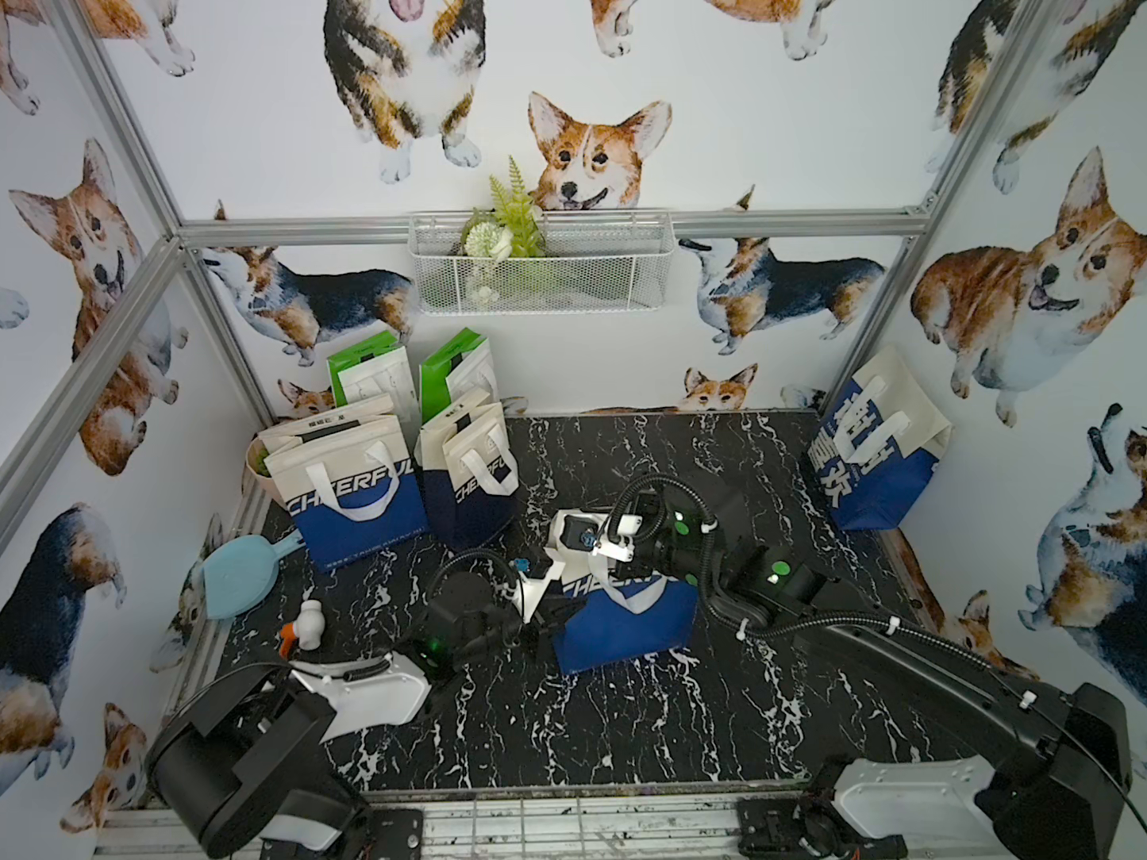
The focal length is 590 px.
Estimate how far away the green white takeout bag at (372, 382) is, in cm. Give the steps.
Edges: (333, 392), (410, 371)
Real span ≈ 12.9 cm
Span in pixels = √((410 - 333)² + (392 - 371)²) = 80 px
Depth = focal length × real span / span in pixels = 590 × 12.9 / 80 = 95.1 cm
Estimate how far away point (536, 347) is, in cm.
116.2
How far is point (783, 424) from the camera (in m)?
1.23
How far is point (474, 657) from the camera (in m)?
0.72
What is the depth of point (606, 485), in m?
1.12
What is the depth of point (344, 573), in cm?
100.8
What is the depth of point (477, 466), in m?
0.86
